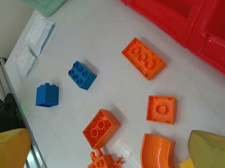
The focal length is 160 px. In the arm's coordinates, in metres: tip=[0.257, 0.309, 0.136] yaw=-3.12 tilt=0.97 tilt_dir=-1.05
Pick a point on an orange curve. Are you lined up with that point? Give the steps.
Orange curve: at (156, 155)
Where the gripper would land, going straight down: (167, 136)
Offset right in the image ≈ -0.012 m
Offset up in the image ≈ -0.020 m
Image right, in the arm's axes = (cos(yaw), sin(yaw)) = (cos(-3.12), sin(-3.12)) = (-1.000, -0.022)
Image up, in the arm's axes = (-sin(yaw), cos(yaw)) = (0.022, -1.000)
Move = offset right * image right + offset up * image up = -0.012 * (-1.000, -0.022) + (-0.020) * (0.022, -1.000) = (0.012, 0.020) m
Goal = tip + move = (0.257, 0.309) + (0.012, 0.020) = (0.269, 0.329) m
Length of the move = sqrt(0.012^2 + 0.020^2) = 0.023 m
Lined up (within 0.02 m)? 0.023 >= 0.02, so no
